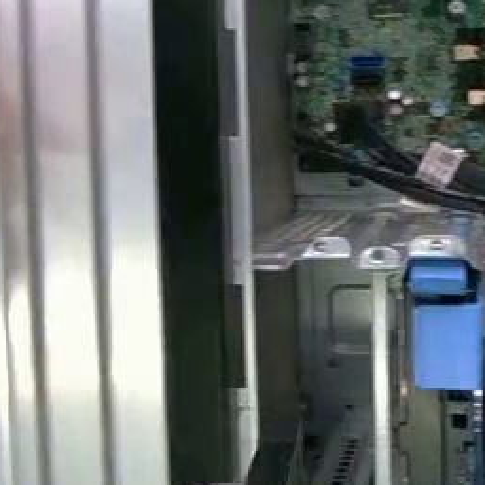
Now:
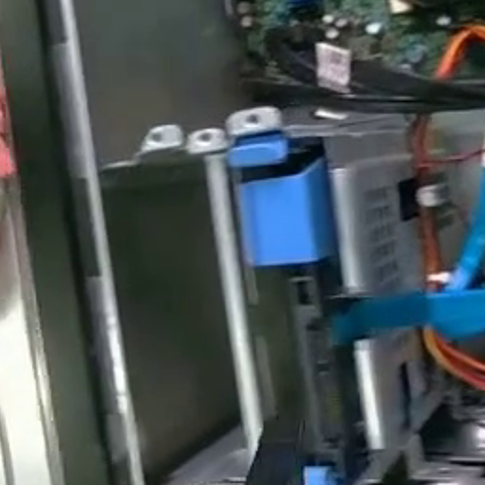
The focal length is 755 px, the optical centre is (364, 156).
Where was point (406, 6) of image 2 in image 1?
[483, 100]
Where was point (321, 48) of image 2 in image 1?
[434, 147]
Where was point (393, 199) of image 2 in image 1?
out of view
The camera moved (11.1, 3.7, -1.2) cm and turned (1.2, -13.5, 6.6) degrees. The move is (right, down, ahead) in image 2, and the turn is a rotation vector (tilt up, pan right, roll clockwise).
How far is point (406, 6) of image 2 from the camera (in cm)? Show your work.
Match in image 1: (483, 100)
Lens distortion: small
With the camera's turn undone = (483, 100) rotated by (-1.2, 13.5, -6.6) degrees = (668, 88)
Disparity in x = 668 − 406 = 262 px
Pixels from centre = 668 − 364 = 304 px
Depth = (focal length × move right − pixels from centre × move ahead) / disparity = (755 × 11.1 − 304 × (-1.2)) / 262 = (8380.5 − (-364.8)) / 262 = 8745.3 / 262 = 33.4 cm
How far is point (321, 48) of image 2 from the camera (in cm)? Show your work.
Match in image 1: (434, 147)
Lens distortion: small
With the camera's turn undone = (434, 147) rotated by (-1.2, 13.5, -6.6) degrees = (620, 144)
Disparity in x = 620 − 321 = 299 px
Pixels from centre = 620 − 364 = 256 px
Depth = (focal length × move right − pixels from centre × move ahead) / disparity = (755 × 11.1 − 256 × (-1.2)) / 299 = (8380.5 − (-307.2)) / 299 = 8687.7 / 299 = 29.1 cm
